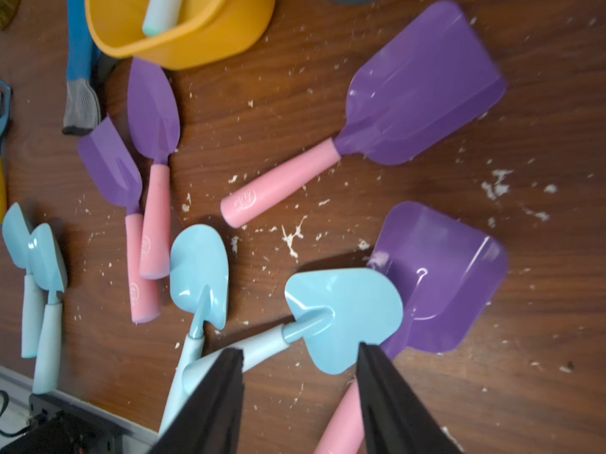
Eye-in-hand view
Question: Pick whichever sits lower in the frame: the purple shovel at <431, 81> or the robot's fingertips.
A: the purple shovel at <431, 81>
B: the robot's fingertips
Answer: B

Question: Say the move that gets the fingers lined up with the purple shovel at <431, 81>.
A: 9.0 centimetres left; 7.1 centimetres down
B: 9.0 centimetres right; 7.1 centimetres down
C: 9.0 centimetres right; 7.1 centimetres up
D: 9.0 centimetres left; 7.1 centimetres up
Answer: C

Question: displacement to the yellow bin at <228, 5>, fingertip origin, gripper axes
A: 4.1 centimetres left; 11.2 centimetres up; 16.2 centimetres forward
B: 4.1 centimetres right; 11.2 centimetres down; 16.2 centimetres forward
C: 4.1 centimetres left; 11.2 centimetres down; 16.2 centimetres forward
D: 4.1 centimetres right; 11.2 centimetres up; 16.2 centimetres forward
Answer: A

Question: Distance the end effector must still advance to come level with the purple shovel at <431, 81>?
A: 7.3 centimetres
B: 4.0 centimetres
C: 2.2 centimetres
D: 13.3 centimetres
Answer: D

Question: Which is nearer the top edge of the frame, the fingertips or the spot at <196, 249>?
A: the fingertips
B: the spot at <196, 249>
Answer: B

